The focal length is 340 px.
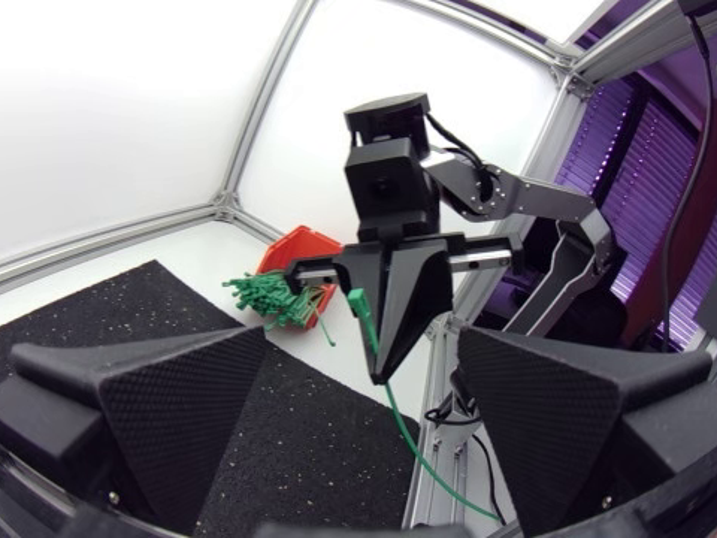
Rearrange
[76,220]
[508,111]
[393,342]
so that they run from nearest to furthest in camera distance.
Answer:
[393,342], [76,220], [508,111]

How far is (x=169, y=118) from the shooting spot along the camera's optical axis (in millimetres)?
586

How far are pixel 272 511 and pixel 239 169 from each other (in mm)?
848

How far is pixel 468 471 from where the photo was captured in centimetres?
45.7

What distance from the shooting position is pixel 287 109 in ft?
2.71

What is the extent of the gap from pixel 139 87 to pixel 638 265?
10.184ft

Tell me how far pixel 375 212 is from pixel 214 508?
0.35m

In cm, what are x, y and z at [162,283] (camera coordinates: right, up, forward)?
(-36.3, -3.2, 55.2)

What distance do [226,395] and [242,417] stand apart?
1.297ft

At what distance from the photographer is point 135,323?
44.2 cm

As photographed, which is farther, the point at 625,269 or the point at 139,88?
the point at 625,269

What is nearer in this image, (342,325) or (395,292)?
(395,292)

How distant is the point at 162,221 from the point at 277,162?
0.36 meters

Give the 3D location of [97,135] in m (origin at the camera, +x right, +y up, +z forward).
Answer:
(-0.464, 0.226, 0.433)

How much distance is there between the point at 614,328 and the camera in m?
1.13

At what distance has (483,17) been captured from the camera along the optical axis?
1.974 feet

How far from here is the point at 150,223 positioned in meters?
0.66

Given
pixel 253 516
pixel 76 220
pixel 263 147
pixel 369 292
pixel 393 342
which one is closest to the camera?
pixel 393 342

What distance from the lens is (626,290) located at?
6.900 ft

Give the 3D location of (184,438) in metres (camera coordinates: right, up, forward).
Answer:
(-0.035, -0.035, 0.057)

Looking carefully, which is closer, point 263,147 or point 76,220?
point 76,220

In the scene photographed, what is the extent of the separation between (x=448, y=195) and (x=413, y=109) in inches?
3.61

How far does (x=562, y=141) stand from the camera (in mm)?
650
